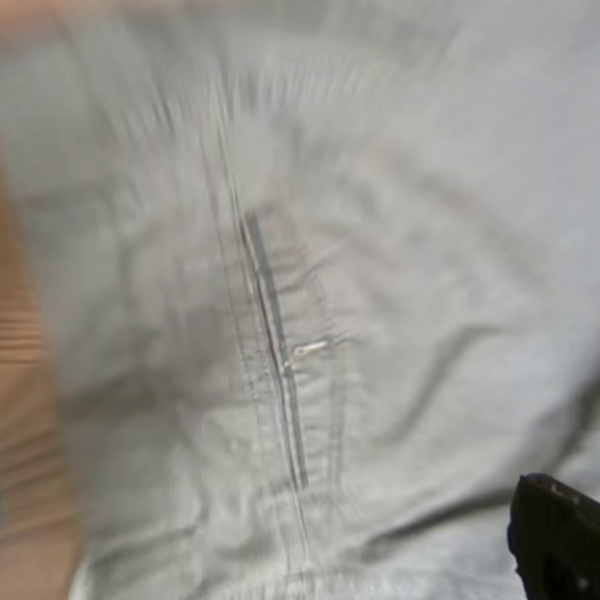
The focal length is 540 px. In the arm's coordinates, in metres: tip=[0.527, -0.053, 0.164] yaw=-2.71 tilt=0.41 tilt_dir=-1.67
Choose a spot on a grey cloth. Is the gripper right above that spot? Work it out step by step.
Grey cloth: at (405, 217)
Spot straight below the gripper: (180, 333)
Error right in the picture ≈ 0.114 m
Error up in the picture ≈ 0.057 m
Picture right, in the arm's axes = (cos(yaw), sin(yaw)) = (cos(-2.71), sin(-2.71)) = (-0.908, -0.418)
Picture up, in the arm's axes = (-sin(yaw), cos(yaw)) = (0.418, -0.908)
Move = error right · picture right + error up · picture up = 0.114 · (-0.908, -0.418) + 0.057 · (0.418, -0.908) = (-0.080, -0.099) m
Goal = tip + move = (0.527, -0.053) + (-0.080, -0.099) = (0.447, -0.152) m
Distance to move = √((-0.080)² + (-0.099)²) = 0.127 m
Lined up (within 0.02 m)? 0.127 ≥ 0.02, so no
